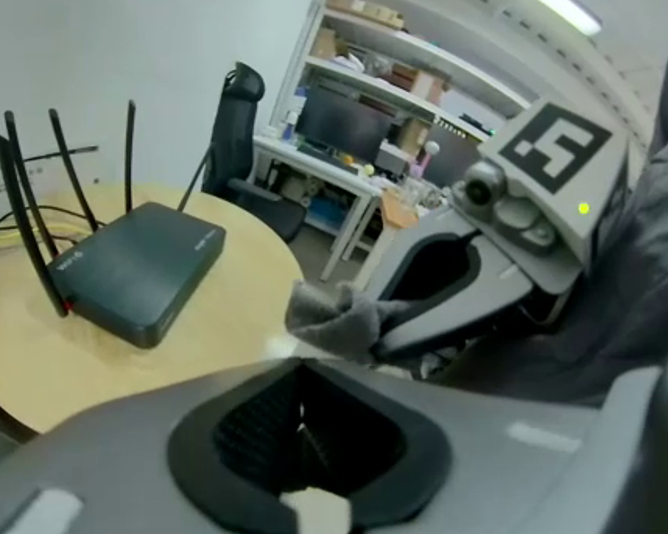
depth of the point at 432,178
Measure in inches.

About 56.2 in.

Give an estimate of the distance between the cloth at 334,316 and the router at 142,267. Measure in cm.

roughly 27.2 cm

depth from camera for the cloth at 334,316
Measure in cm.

About 12.6 cm from the camera.

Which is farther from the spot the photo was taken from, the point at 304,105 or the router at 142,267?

The point at 304,105 lies farther out.

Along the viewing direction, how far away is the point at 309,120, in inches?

Looks like 57.2 in.

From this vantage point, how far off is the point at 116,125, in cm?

Roughly 37.2 cm from the viewpoint.

